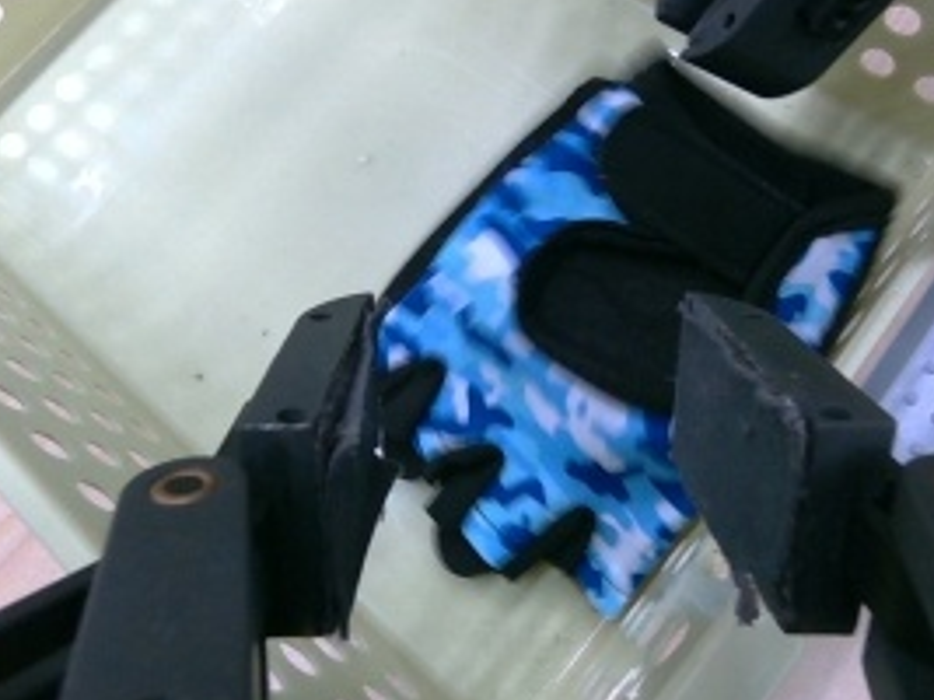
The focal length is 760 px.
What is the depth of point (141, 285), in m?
0.23
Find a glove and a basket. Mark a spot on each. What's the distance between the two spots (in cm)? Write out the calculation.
Glove: at (645, 204), depth ≈ 18.7 cm
Basket: at (120, 113), depth ≈ 25.3 cm
Offset across the image ≈ 16.5 cm
Depth offset = 25.3 - 18.7 = 6.6 cm
Distance = √(offset across the image² + depth offset²) = √(16.5² + 6.6²) = 17.8 cm
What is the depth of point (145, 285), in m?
0.23
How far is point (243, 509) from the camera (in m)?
0.07
